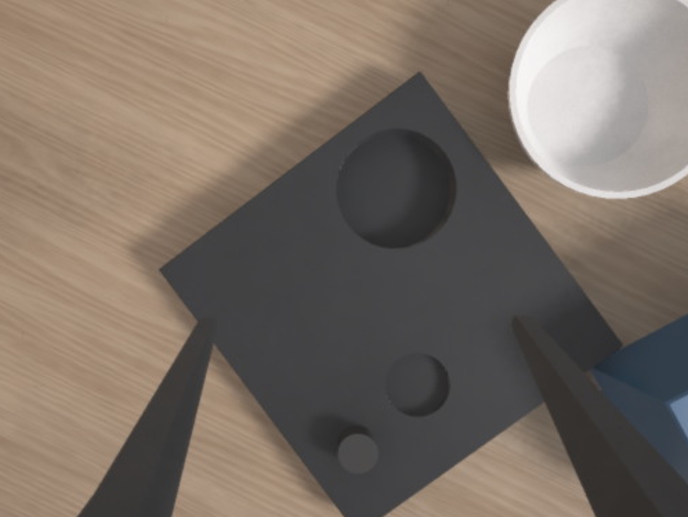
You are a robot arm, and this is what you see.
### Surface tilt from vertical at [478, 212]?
90 degrees

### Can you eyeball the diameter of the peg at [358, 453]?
1.6 cm

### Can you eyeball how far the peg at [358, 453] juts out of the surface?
0.8 cm

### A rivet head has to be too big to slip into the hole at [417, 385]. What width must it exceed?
2.7 cm

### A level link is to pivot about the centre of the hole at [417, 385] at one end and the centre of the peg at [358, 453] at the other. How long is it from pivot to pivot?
3.5 cm

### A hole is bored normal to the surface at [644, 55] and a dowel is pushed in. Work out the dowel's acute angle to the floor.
42 degrees

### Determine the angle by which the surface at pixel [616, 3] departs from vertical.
29 degrees

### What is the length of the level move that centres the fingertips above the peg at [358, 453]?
6.3 cm

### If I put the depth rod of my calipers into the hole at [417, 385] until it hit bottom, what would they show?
0.3 cm

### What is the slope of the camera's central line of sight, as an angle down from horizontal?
87 degrees

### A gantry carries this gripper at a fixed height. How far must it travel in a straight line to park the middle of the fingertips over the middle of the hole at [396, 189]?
4.6 cm

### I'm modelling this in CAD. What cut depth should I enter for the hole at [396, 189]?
1.0 cm

